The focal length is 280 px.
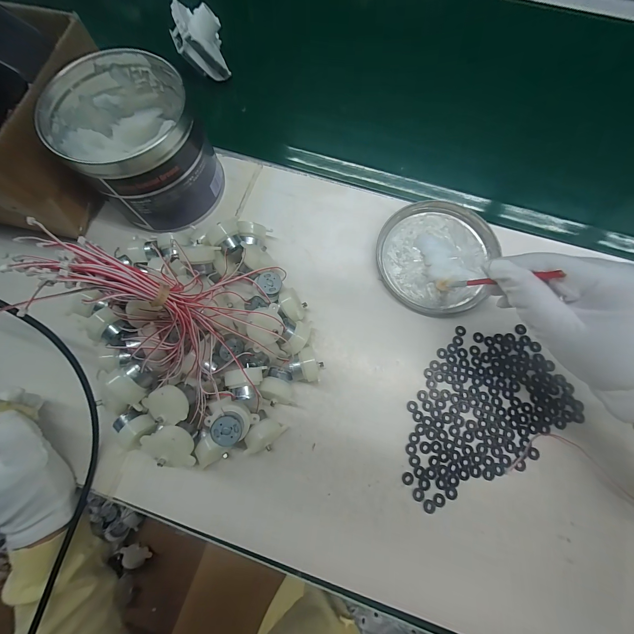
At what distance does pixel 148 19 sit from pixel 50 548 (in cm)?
82.4

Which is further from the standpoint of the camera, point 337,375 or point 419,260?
point 419,260

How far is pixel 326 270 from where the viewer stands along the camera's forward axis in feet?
1.03

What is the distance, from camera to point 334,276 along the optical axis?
31.3 cm

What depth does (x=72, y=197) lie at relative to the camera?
295 millimetres

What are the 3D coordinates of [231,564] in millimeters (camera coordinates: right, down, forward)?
(-97, 278, 318)

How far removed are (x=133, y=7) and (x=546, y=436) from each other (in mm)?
898

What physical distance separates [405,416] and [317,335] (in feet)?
0.38

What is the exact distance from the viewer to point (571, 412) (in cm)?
27.0

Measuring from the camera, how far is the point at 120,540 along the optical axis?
0.43m

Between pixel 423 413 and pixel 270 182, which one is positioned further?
pixel 270 182

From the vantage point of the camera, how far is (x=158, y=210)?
292 millimetres

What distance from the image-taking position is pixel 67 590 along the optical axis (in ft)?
0.78

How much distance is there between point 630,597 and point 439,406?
204mm

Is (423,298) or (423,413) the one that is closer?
(423,413)

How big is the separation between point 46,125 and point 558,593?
584 millimetres

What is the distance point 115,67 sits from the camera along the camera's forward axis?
277 millimetres

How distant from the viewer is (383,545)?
241mm

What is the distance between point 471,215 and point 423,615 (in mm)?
373

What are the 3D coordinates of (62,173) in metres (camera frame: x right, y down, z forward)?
(-0.251, -0.142, 0.279)

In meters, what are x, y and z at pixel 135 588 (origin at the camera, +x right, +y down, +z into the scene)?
(-0.268, 0.401, 0.417)
